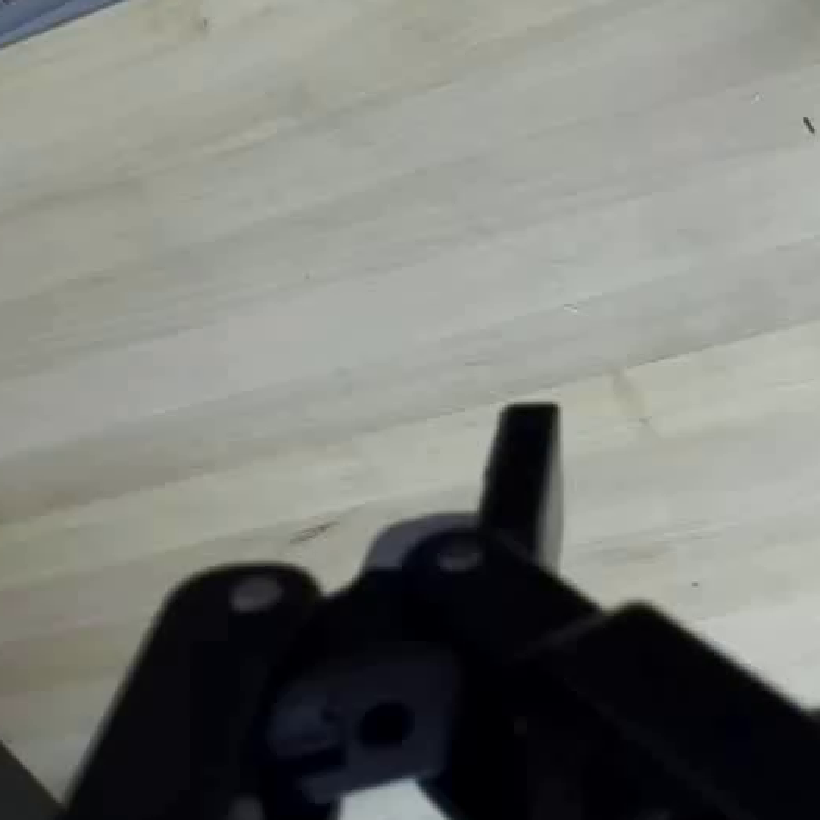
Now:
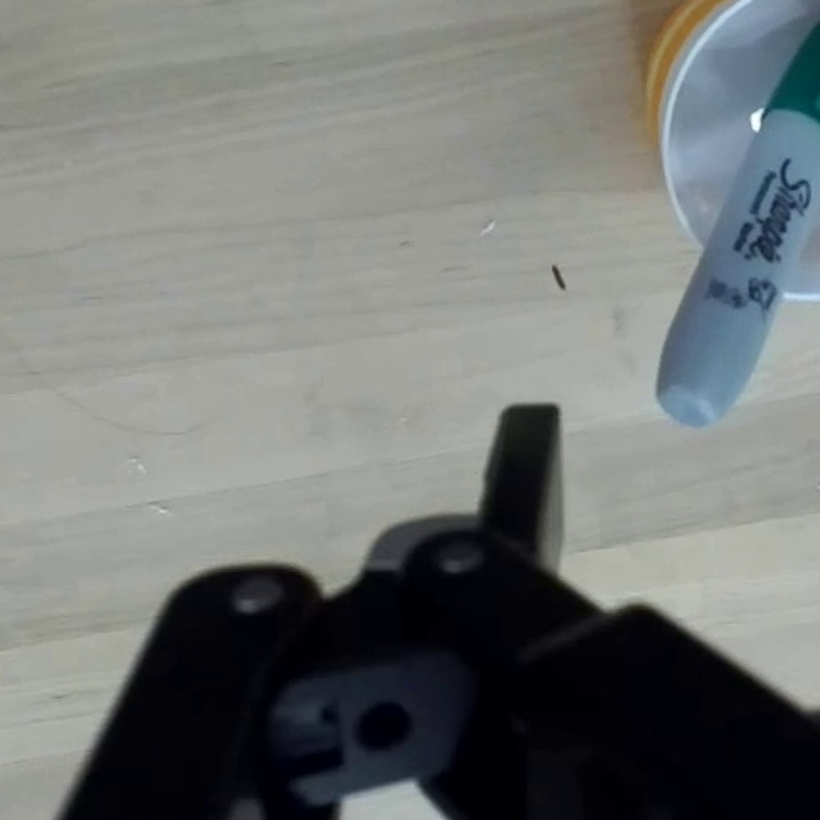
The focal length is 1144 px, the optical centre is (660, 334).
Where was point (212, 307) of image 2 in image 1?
[584, 177]
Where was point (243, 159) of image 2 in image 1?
[590, 78]
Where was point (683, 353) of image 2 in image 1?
out of view
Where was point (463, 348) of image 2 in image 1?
[750, 182]
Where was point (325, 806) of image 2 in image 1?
on the gripper
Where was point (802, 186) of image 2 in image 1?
out of view
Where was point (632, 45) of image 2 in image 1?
out of view
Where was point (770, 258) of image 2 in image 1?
out of view
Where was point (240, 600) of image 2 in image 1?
on the gripper
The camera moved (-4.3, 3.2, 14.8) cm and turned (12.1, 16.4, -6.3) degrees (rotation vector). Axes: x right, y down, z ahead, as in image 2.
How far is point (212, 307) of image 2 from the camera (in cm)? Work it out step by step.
Match in image 1: (584, 177)
Lens distortion: small
Corrected for the turn = (584, 177) rotated by (-12.1, -16.4, 6.3) degrees = (246, 392)
Parallax in y = 392 − 307 = 85 px
Pixels from centre = 392 − 334 = 58 px
Depth = (focal length × move down − pixels from centre × move ahead) ÷ parallax = (1144 × 3.2 − 58 × 14.8) ÷ 85 = (3660.8 − 858.4) ÷ 85 = 2802.4 ÷ 85 = 33.0 cm
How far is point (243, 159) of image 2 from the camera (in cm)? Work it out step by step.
Match in image 1: (590, 78)
Lens distortion: small
Corrected for the turn = (590, 78) rotated by (-12.1, -16.4, 6.3) degrees = (269, 293)
Parallax in y = 293 − 159 = 134 px
Pixels from centre = 293 − 334 = -41 px
Depth = (focal length × move down − pixels from centre × move ahead) ÷ parallax = (1144 × 3.2 − (-41) × 14.8) ÷ 134 = (3660.8 − (-606.8)) ÷ 134 = 4267.6 ÷ 134 = 31.8 cm
